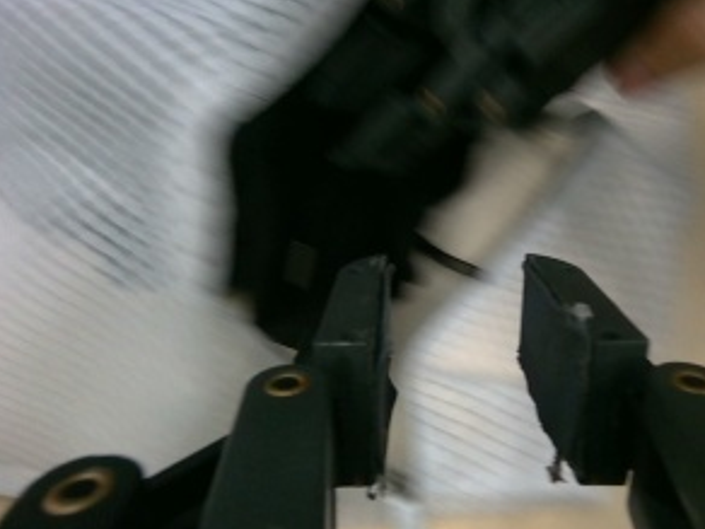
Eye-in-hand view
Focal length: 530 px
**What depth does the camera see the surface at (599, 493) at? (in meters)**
It's roughly 0.194 m from the lens.

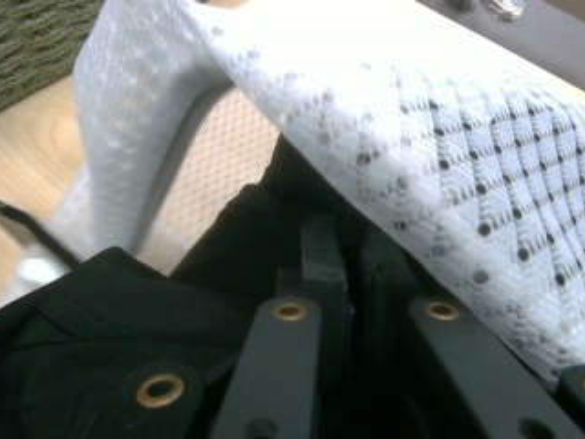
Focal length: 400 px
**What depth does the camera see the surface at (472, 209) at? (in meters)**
It's roughly 0.072 m from the lens.

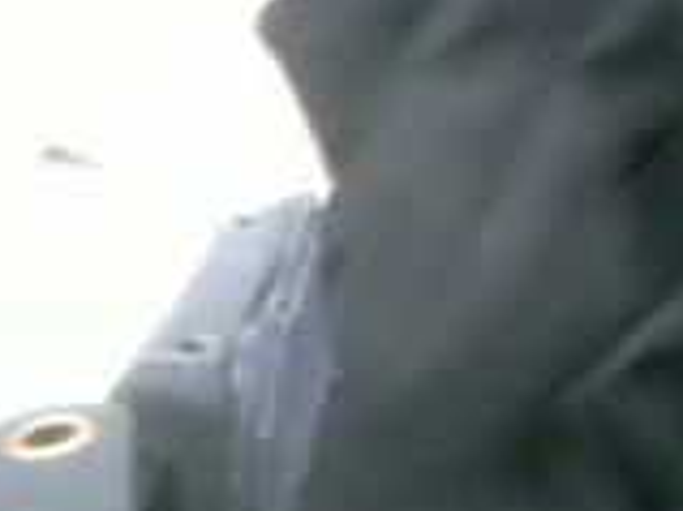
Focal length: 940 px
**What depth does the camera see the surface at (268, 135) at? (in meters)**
It's roughly 0.211 m from the lens.

